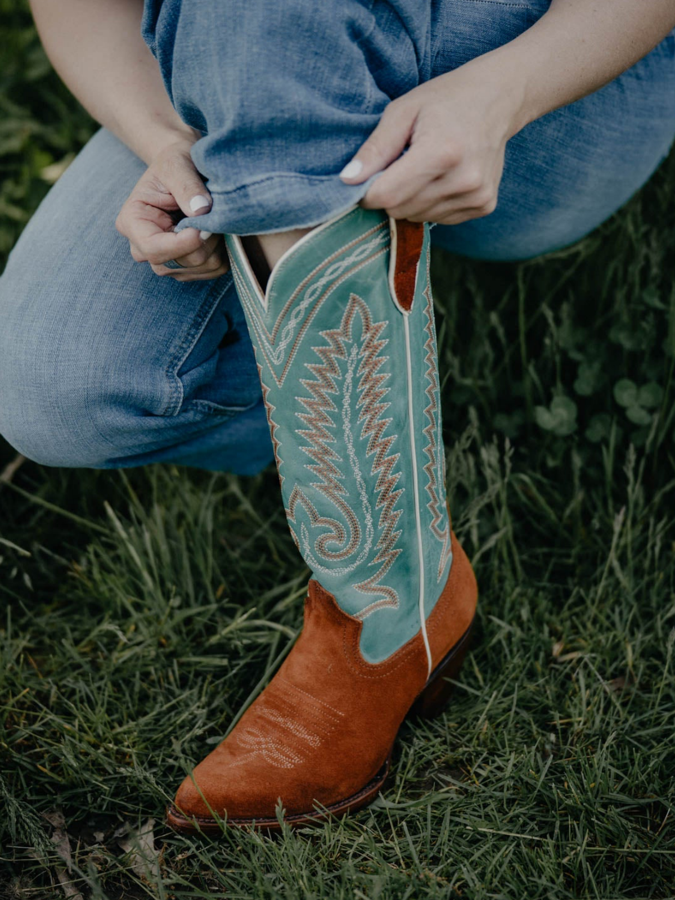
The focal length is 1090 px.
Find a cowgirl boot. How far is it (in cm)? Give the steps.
Location: (347, 526)
Edge pixels: (316, 819), (374, 211)
Span in pixels = √((374 − 316)² + (819 − 211)²) = 611 px
Physical span ≈ 41.0 cm
Depth = focal length × physical span / span in pixels = 1090 × 41.0 / 611 = 73.1 cm
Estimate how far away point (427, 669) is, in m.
0.79
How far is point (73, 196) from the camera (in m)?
0.83
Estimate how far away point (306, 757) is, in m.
0.76
